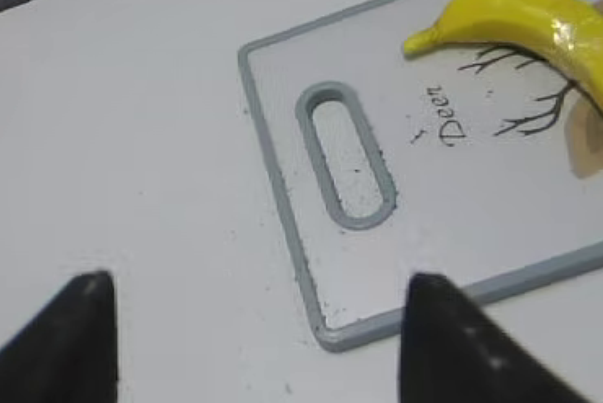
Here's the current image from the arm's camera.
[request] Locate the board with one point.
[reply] (434, 227)
